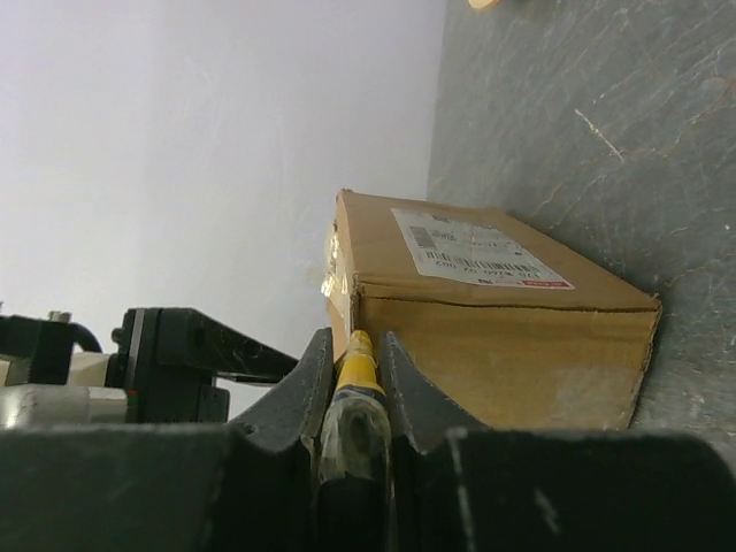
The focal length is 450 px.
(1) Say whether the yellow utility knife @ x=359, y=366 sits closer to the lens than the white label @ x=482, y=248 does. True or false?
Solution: True
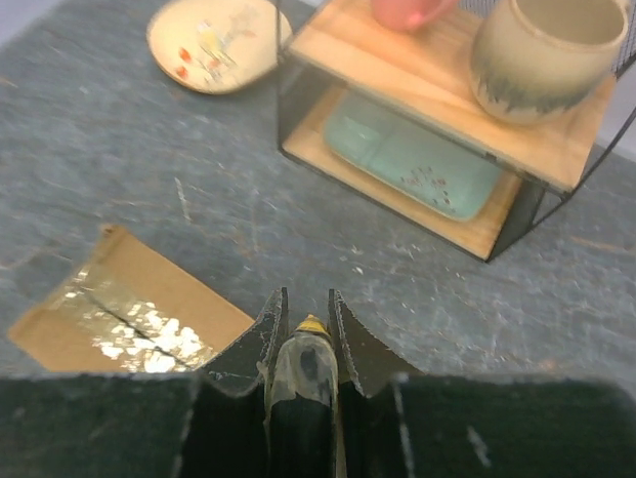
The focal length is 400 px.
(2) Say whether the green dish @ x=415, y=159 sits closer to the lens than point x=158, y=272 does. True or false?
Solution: False
